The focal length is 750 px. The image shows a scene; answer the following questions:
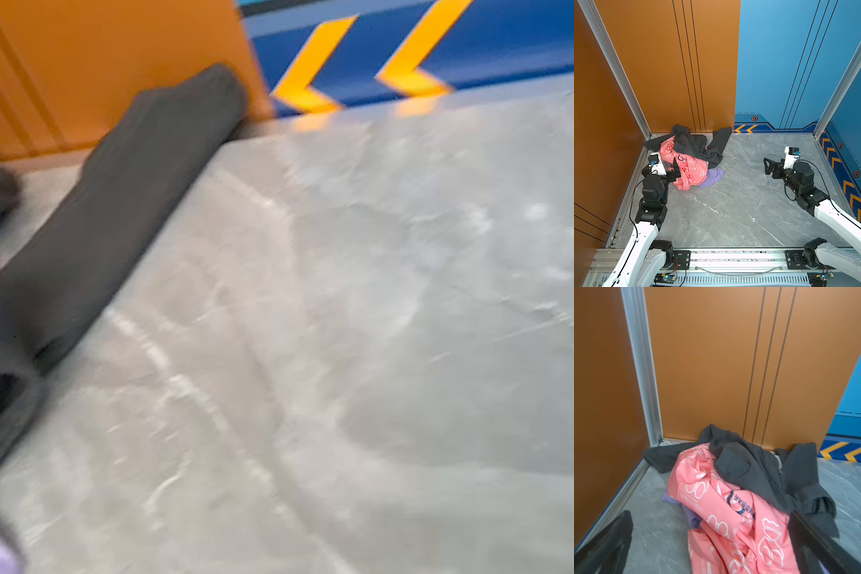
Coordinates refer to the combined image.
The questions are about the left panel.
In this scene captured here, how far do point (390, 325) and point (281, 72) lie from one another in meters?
0.238

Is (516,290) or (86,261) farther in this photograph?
(86,261)

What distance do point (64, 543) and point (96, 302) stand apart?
146mm

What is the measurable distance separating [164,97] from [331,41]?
13.3 centimetres

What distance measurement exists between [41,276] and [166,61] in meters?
0.187

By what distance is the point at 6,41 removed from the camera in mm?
583

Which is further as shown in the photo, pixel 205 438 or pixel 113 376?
pixel 113 376

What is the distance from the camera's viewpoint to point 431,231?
17.49 inches

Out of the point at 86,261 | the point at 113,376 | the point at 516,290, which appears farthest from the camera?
the point at 86,261

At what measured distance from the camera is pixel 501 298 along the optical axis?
40.2 cm

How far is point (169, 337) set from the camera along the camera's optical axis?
45.5cm

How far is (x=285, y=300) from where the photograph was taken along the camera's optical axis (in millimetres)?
446

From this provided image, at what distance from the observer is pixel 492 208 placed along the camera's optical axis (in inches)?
17.42

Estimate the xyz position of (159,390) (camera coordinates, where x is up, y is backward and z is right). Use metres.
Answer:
(-0.053, -0.431, -0.075)

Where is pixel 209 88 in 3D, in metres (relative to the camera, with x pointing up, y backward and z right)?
(0.144, -0.560, -0.062)

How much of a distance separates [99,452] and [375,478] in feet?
0.508

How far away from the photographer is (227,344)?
439 millimetres

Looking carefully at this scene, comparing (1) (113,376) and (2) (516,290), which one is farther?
(1) (113,376)

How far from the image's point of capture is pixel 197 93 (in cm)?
55.8

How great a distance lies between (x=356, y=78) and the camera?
1.824ft

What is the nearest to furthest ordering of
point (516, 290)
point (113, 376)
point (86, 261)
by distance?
point (516, 290), point (113, 376), point (86, 261)

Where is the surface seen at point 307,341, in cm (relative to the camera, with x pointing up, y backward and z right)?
(-2.6, -42.3, 0.9)

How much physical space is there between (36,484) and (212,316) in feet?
0.431
